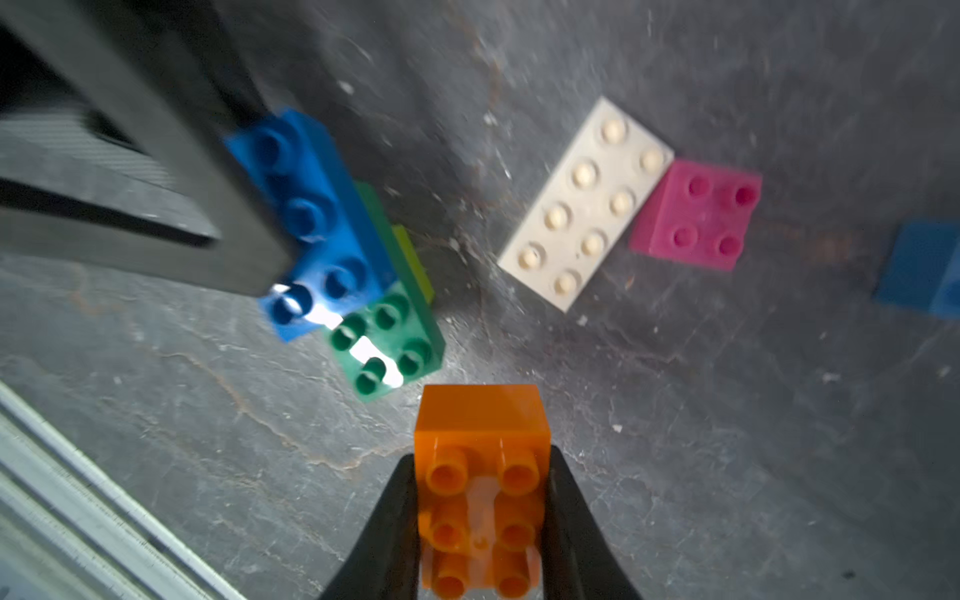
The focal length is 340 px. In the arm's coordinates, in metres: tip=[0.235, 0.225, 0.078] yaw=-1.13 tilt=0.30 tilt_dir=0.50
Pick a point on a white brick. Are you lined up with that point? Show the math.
White brick: pixel (585, 205)
Spot straight below the gripper: (474, 481)
Offset right in the picture ≈ 0.039 m
Offset up in the picture ≈ 0.075 m
Picture right, in the arm's axes = (cos(yaw), sin(yaw)) = (cos(-1.13), sin(-1.13)) = (0.427, -0.904)
Picture up, in the arm's axes = (-sin(yaw), cos(yaw)) = (0.904, 0.427)
Move = offset right × picture right + offset up × picture up = 0.039 × (0.427, -0.904) + 0.075 × (0.904, 0.427) = (0.084, -0.003) m
Target = tip + move = (0.235, 0.225) + (0.084, -0.003) = (0.319, 0.222) m
Distance to move = √(0.084² + (-0.003)²) = 0.084 m
Lined up (within 0.02 m)? 0.084 ≥ 0.02, so no
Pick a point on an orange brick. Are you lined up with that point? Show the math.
Orange brick: pixel (482, 415)
Spot straight below the gripper: (474, 481)
Offset right in the picture ≈ 0.002 m
Offset up in the picture ≈ 0.026 m
Picture right, in the arm's axes = (cos(yaw), sin(yaw)) = (cos(-1.13), sin(-1.13)) = (0.427, -0.904)
Picture up, in the arm's axes = (-sin(yaw), cos(yaw)) = (0.904, 0.427)
Move = offset right × picture right + offset up × picture up = 0.002 × (0.427, -0.904) + 0.026 × (0.904, 0.427) = (0.024, 0.009) m
Target = tip + move = (0.235, 0.225) + (0.024, 0.009) = (0.259, 0.234) m
Distance to move = √(0.024² + 0.009²) = 0.026 m
Lined up (within 0.02 m)? 0.026 ≥ 0.02, so no
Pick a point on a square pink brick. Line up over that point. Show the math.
Square pink brick: pixel (698, 215)
Spot straight below the gripper: (474, 481)
Offset right in the picture ≈ 0.079 m
Offset up in the picture ≈ 0.072 m
Picture right, in the arm's axes = (cos(yaw), sin(yaw)) = (cos(-1.13), sin(-1.13)) = (0.427, -0.904)
Picture up, in the arm's axes = (-sin(yaw), cos(yaw)) = (0.904, 0.427)
Move = offset right × picture right + offset up × picture up = 0.079 × (0.427, -0.904) + 0.072 × (0.904, 0.427) = (0.099, -0.041) m
Target = tip + move = (0.235, 0.225) + (0.099, -0.041) = (0.334, 0.184) m
Distance to move = √(0.099² + (-0.041)²) = 0.107 m
Lined up before moving (within 0.02 m)? 0.107 ≥ 0.02, so no
